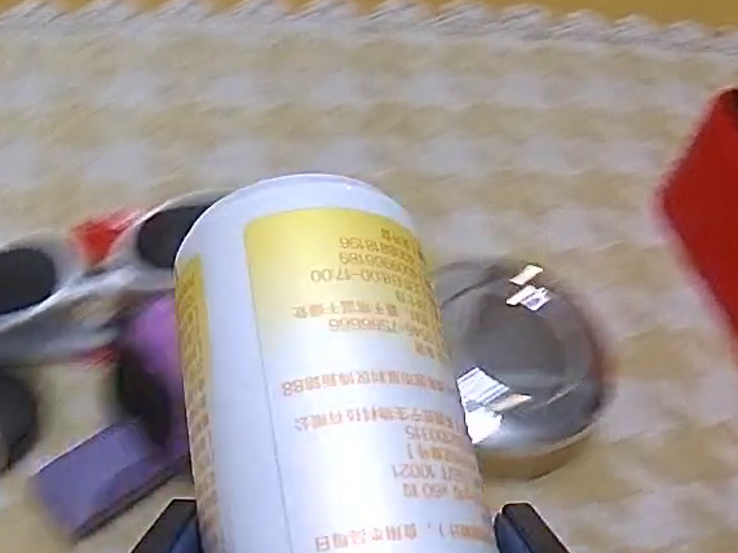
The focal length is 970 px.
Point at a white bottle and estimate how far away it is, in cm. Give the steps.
Position in the image: (330, 414)
Edges: (199, 515), (481, 474)
Size in pixels = √((481 − 199)² + (515 − 474)²) = 285 px
Actual size ≈ 3.9 cm
Depth = focal length × actual size / size in pixels = 970 × 3.9 / 285 = 13.3 cm
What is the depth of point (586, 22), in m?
0.486
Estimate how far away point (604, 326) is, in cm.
35.4
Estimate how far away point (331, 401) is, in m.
0.129
